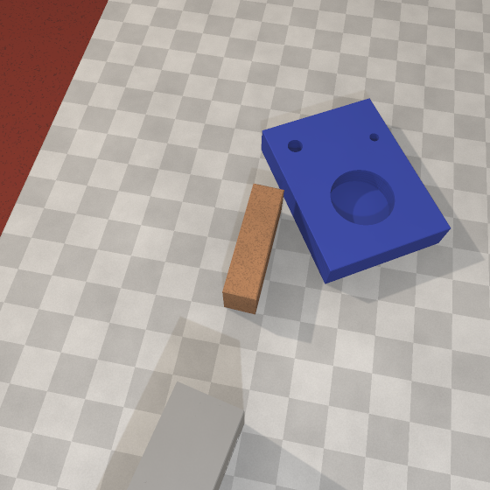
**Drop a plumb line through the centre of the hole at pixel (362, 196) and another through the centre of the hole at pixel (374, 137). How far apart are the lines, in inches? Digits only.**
2.1

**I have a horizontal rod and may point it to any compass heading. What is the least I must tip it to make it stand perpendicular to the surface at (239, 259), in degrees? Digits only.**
90

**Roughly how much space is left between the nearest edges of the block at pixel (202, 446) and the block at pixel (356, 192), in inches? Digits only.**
4.2

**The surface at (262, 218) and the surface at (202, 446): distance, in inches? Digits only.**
5.9

